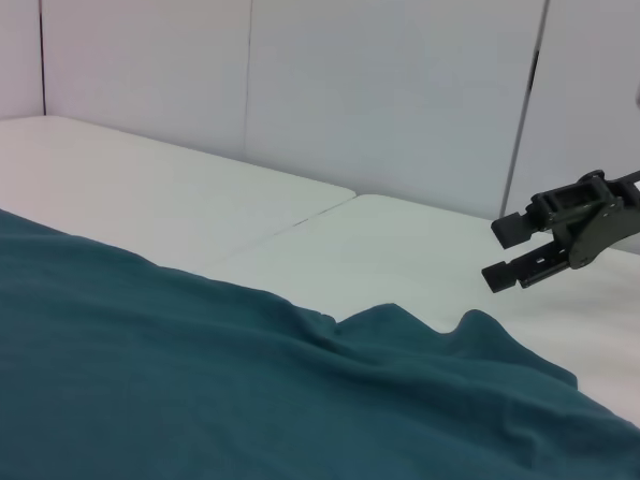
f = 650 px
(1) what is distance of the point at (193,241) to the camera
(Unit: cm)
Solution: ~64.7 cm
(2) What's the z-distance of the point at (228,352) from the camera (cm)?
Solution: ~43.5 cm
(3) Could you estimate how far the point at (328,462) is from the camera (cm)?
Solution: ~35.2 cm
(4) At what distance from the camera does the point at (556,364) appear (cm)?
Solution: ~49.2 cm
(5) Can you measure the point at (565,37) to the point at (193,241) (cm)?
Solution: ~46.7 cm
